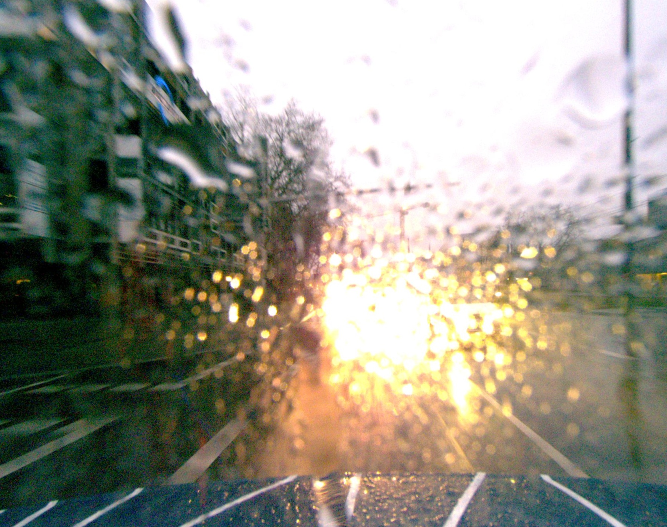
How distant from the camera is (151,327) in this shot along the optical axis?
1685 cm

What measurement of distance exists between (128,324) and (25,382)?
36.9ft

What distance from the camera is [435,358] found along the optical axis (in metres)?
8.36

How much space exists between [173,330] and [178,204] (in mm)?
15416

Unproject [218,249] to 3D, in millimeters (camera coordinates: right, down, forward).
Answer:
(-10635, -1229, 35432)

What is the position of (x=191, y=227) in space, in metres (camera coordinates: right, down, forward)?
(-10.57, -2.58, 28.60)

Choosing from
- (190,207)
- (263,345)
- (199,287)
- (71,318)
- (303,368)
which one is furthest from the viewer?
(199,287)

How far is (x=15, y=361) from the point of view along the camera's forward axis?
384 inches

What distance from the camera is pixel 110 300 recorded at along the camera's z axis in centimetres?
2062

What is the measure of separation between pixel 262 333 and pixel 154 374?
637 cm

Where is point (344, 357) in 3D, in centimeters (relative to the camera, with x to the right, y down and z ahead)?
(28, 224, 855)

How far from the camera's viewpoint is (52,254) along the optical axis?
16820mm

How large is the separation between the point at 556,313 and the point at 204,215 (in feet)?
87.9

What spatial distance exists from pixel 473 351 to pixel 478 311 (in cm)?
129

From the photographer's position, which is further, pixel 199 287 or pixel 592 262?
pixel 592 262

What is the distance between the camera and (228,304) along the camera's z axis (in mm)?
25578

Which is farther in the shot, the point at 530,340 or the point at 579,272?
the point at 579,272

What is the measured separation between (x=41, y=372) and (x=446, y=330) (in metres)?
10.5

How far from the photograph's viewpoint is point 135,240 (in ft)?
60.8

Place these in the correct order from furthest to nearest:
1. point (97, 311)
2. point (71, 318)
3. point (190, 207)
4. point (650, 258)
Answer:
point (650, 258) → point (190, 207) → point (97, 311) → point (71, 318)

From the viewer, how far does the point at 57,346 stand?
12011mm

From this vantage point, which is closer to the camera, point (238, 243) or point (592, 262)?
point (238, 243)

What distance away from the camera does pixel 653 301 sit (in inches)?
873
